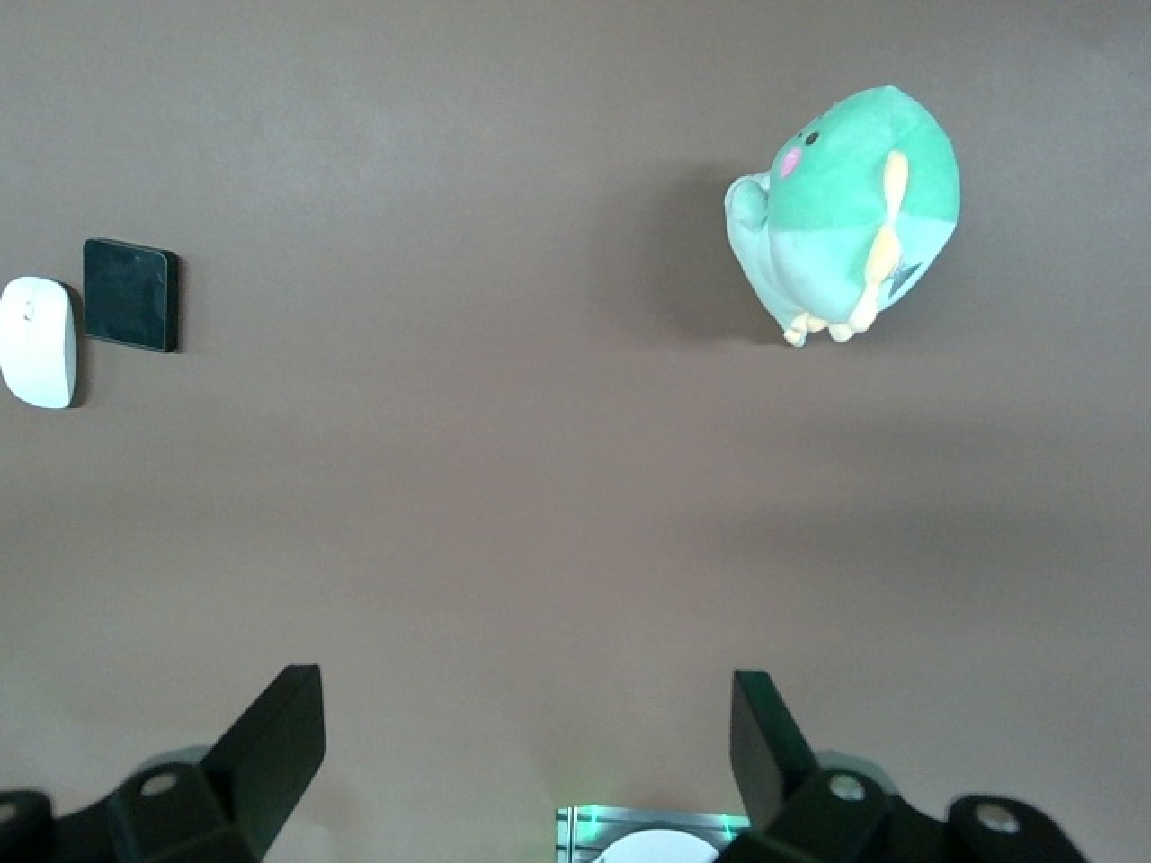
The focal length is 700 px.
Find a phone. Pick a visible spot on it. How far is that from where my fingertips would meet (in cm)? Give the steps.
Where the fingertips would meet: pixel (534, 687), depth ≈ 16.4 cm
Phone: pixel (132, 292), depth ≈ 57.5 cm
Ahead = object depth - fingertip depth = 57.5 - 16.4 = 41.1 cm
Right of the fingertips ≈ -36.3 cm
Down from the fingertips ≈ -17.8 cm
Distance = √(ahead² + right² + down²) = √(41.1² + (-36.3)² + (-17.8)²) = 57.7 cm
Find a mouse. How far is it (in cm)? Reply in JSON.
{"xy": [38, 344], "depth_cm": 57.4}
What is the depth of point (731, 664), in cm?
63.8
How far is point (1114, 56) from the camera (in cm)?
49.7
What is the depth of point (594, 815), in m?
0.69
